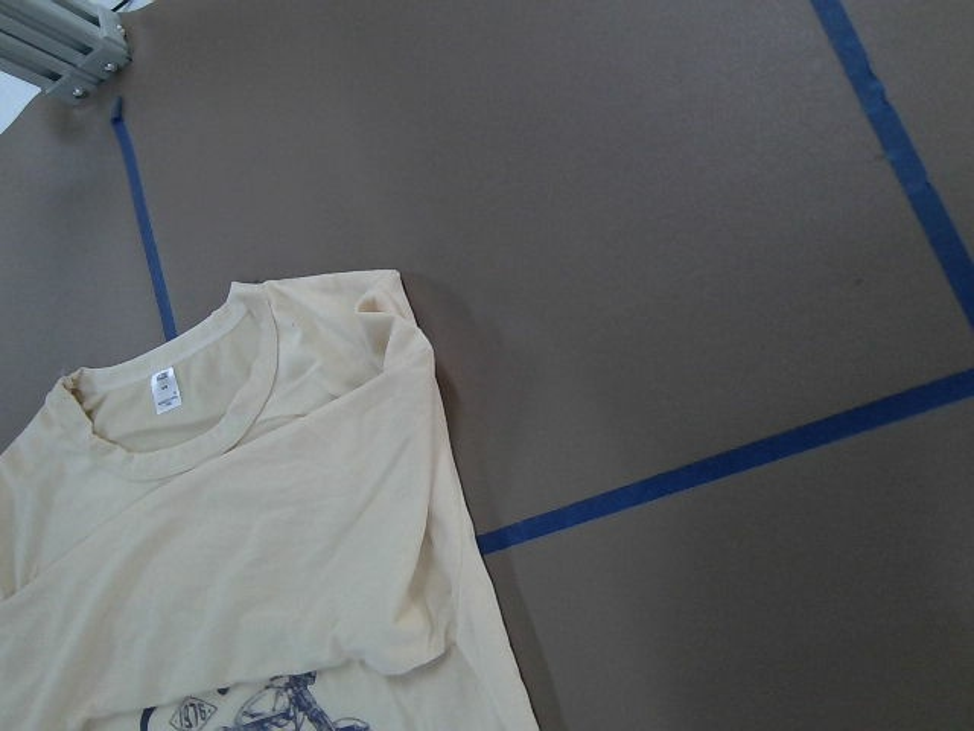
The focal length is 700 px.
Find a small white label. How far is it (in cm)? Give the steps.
Location: (163, 384)
Edge pixels: (160, 371), (169, 410)
Apparent size = sqrt((169 - 160)^2 + (410 - 371)^2) = 40 px
Physical size ≈ 2.5 cm
Distance = focal length * physical size / apparent size = 700 * 2.5 / 40 = 43.8 cm
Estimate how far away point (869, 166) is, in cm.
28.7
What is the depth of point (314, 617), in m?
0.37
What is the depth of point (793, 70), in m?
0.30
